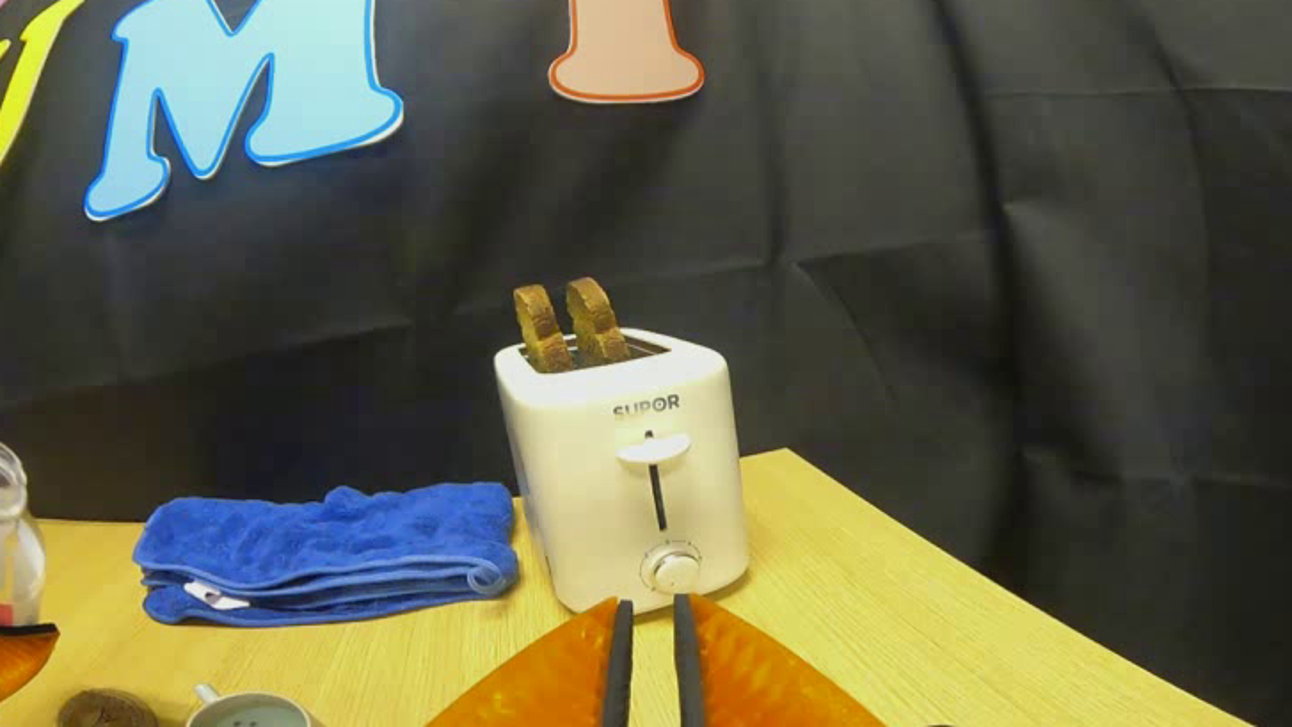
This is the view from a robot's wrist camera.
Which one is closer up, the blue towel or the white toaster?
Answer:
The white toaster.
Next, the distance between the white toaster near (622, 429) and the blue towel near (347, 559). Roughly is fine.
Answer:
22 cm.
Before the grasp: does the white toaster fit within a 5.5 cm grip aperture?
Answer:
Nope.
